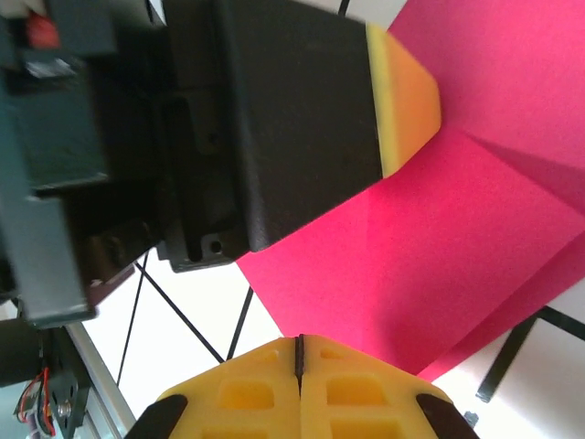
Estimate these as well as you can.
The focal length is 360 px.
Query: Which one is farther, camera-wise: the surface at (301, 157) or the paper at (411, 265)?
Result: Of the surface at (301, 157) and the paper at (411, 265), the more remote from the camera is the paper at (411, 265).
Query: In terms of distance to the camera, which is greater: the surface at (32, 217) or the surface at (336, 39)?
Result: Measured from the camera, the farther of the surface at (32, 217) and the surface at (336, 39) is the surface at (336, 39).
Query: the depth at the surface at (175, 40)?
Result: From where the picture was taken, the surface at (175, 40) is about 0.079 meters away.
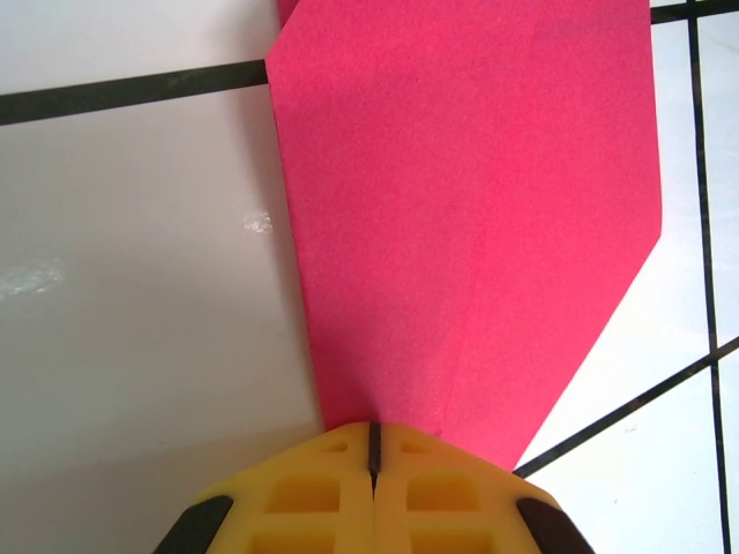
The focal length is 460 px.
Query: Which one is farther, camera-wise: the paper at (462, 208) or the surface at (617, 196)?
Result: Of the paper at (462, 208) and the surface at (617, 196), the more remote from the camera is the surface at (617, 196).
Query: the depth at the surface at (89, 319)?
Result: From where the picture was taken, the surface at (89, 319) is about 0.067 meters away.
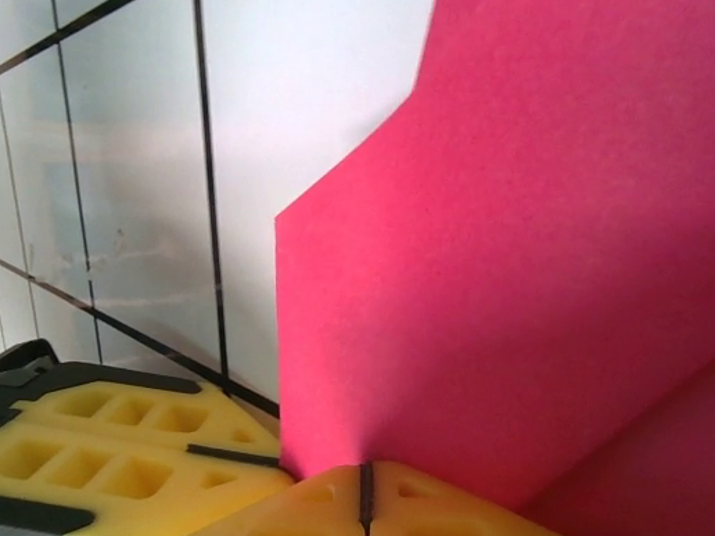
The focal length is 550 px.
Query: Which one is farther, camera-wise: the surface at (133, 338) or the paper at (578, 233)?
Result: Of the surface at (133, 338) and the paper at (578, 233), the more remote from the camera is the surface at (133, 338).
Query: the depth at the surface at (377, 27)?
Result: From where the picture was taken, the surface at (377, 27) is about 0.087 meters away.
